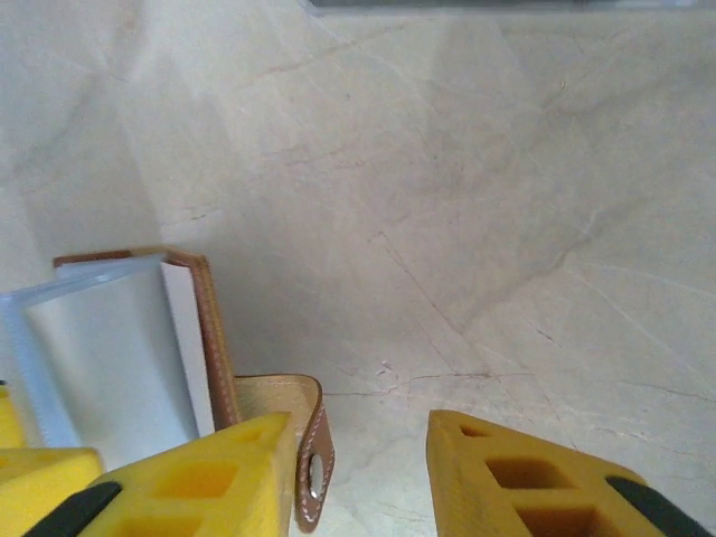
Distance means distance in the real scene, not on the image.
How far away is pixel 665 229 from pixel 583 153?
0.028 m

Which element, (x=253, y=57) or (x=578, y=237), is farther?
(x=253, y=57)

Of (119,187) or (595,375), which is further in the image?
(119,187)

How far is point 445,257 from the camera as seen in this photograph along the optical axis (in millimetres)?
139

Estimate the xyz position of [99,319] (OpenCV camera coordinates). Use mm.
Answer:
(-91, 18, 157)

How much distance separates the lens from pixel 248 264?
17.4 centimetres

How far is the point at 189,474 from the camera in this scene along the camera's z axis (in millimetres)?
71

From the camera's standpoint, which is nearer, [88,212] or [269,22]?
[269,22]

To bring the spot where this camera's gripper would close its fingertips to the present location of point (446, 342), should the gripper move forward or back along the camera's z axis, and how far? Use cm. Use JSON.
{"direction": "forward", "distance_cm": 5.4}

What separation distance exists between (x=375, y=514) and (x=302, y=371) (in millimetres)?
65

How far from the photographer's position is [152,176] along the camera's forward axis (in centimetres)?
18.5

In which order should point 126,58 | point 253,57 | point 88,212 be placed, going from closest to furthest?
1. point 253,57
2. point 126,58
3. point 88,212

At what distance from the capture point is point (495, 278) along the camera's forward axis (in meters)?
0.134

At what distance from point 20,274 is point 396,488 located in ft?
0.771

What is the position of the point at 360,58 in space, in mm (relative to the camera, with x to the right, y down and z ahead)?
(2, -66, 136)

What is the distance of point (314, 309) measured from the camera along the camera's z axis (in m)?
0.166

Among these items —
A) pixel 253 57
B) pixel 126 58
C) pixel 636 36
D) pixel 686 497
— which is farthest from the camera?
pixel 126 58

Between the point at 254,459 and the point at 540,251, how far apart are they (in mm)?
97

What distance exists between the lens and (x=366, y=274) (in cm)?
15.3

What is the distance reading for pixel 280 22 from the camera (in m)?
0.144

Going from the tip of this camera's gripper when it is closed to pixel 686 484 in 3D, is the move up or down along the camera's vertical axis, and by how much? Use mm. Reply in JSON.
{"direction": "down", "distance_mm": 27}

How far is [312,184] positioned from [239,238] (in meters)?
0.040

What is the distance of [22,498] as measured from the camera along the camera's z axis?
4.46 inches

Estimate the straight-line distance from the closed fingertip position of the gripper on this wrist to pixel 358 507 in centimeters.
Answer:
10.8

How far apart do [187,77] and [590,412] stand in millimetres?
181

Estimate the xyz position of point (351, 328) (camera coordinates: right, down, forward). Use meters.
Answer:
(0.000, 0.021, 0.161)

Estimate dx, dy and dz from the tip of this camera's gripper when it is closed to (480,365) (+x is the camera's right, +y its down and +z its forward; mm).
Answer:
(40, -4, 50)
